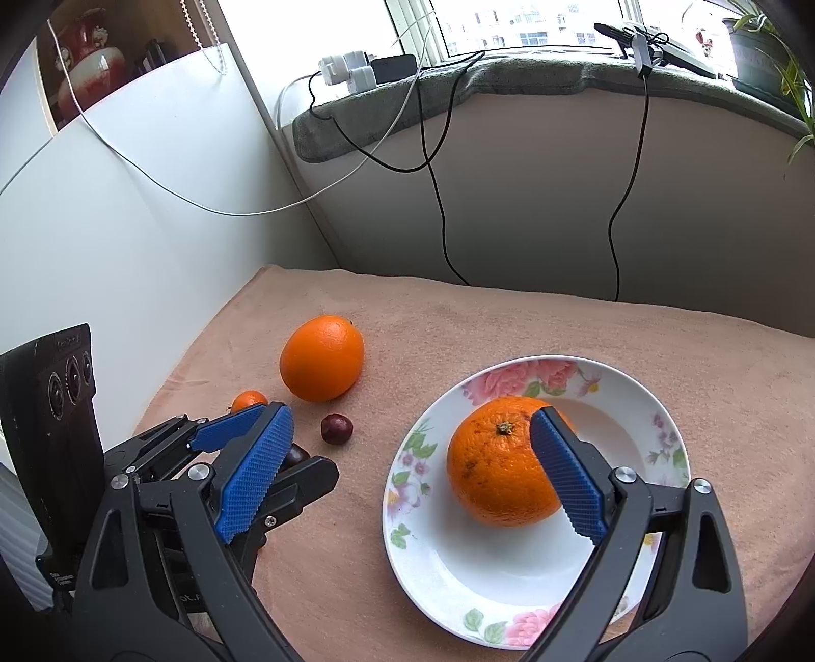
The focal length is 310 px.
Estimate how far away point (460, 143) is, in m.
0.320
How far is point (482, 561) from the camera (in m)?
0.137
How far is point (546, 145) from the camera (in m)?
0.276
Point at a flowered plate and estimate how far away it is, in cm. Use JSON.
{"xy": [493, 584], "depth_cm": 12.2}
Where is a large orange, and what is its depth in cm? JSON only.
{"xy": [324, 355], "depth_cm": 23.2}
